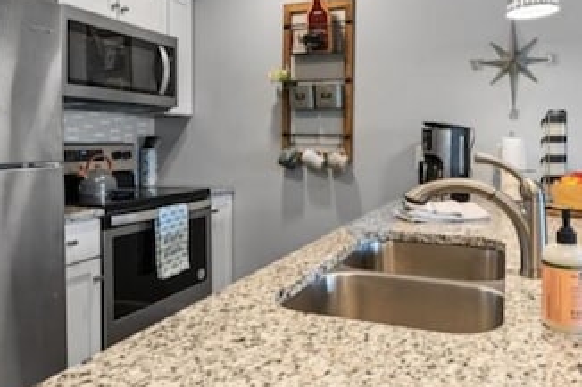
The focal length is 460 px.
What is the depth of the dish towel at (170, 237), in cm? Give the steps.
Endpoints: (172, 205), (172, 277)
Real size ≈ 33.0 cm
Size in the image = 277 - 205 = 72 px
Distance = focal length × real size / size in the image = 460 × 33.0 / 72 = 210.8 cm
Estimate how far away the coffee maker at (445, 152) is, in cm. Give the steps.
Endpoints: (432, 121), (432, 181)
Real size ≈ 26.7 cm
Size in the image = 181 - 121 = 60 px
Distance = focal length × real size / size in the image = 460 × 26.7 / 60 = 204.7 cm
